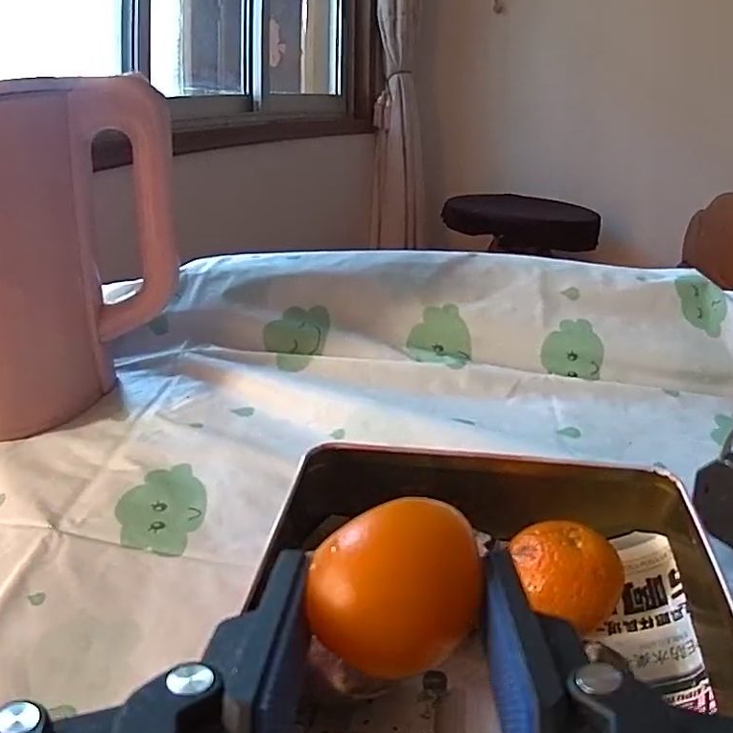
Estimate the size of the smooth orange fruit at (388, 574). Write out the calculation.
Real span ~ 3.1 cm
Edge pixels: (341, 527), (457, 644)
Span in pixels = sqrt((457 - 341)**2 + (644 - 527)**2) = 165 px
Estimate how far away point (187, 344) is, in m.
0.390
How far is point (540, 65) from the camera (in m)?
2.093
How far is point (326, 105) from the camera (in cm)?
196.5
